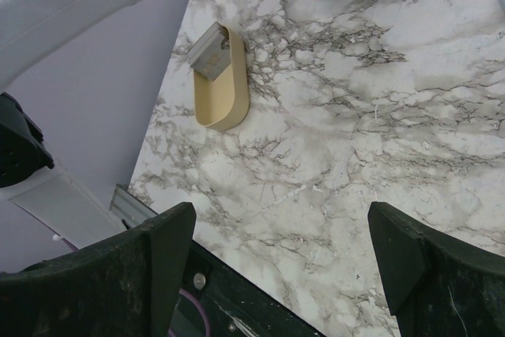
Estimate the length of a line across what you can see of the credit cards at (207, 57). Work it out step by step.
True size ≈ 8.8 cm
Edge pixels: (196, 71), (228, 36)
Size in the image = √((228 − 196)² + (71 − 36)²) = 47 px
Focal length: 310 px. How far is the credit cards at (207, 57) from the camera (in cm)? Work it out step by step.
Distance from the camera = focal length × true size / size in the image = 310 × 8.8 / 47 = 58.0 cm
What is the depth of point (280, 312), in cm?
44.3
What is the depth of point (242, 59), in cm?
54.8
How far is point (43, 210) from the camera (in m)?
0.343
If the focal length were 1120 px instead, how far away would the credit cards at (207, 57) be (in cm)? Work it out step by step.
Distance from the camera = focal length × true size / size in the image = 1120 × 8.8 / 47 = 209.7 cm
